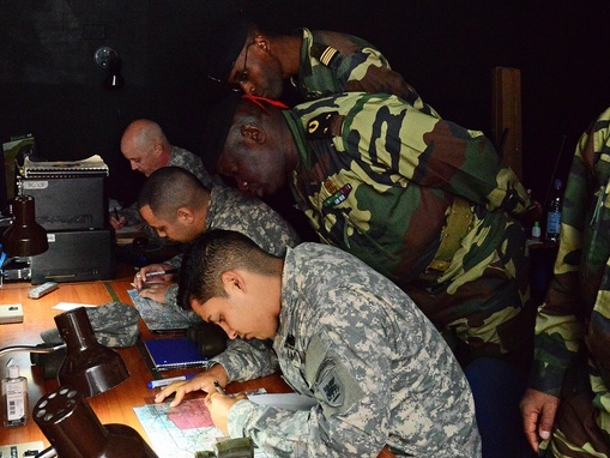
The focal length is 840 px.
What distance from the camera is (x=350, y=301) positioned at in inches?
73.8

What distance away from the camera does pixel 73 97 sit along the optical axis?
448 cm

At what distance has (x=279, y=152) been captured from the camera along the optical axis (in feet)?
8.78

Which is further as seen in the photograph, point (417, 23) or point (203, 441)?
point (417, 23)

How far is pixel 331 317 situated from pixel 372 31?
3318 millimetres

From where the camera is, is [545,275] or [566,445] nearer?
[566,445]

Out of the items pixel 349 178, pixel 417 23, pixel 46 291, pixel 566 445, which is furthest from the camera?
pixel 417 23

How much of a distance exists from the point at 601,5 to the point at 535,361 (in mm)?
2671

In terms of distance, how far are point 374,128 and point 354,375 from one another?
3.43ft

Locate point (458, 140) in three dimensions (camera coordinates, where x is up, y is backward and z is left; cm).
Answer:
(28, -262, -48)

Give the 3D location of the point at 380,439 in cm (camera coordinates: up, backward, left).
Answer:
(-43, -176, -16)

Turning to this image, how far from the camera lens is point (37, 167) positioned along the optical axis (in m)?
3.58

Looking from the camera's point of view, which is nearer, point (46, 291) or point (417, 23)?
point (46, 291)

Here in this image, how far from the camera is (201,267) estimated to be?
6.76ft

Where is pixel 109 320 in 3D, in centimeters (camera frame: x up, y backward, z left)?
(-29, -273, 63)

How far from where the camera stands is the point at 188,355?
2484mm

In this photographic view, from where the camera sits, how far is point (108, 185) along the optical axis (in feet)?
15.1

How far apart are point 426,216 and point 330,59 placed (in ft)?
3.16

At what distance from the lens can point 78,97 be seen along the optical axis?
449cm

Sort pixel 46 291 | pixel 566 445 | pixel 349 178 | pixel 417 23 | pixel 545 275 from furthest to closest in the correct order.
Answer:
1. pixel 417 23
2. pixel 545 275
3. pixel 46 291
4. pixel 349 178
5. pixel 566 445

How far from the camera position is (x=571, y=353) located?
201 centimetres

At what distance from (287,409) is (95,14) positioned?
3.08 m

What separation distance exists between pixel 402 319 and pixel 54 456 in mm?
1075
